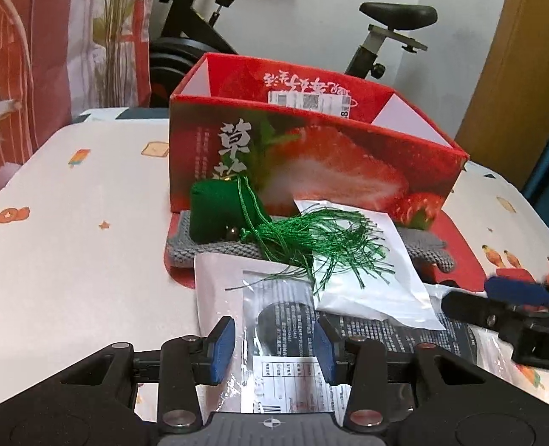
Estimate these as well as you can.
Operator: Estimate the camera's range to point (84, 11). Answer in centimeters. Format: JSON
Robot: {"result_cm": 38.3}
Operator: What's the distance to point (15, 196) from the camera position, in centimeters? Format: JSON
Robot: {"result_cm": 29.1}
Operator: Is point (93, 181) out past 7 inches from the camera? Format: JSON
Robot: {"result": true}
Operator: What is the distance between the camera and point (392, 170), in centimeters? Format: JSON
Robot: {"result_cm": 29.7}
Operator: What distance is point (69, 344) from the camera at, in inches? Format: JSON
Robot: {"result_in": 7.4}
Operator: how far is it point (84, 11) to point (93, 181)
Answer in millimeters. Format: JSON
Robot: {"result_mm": 338}
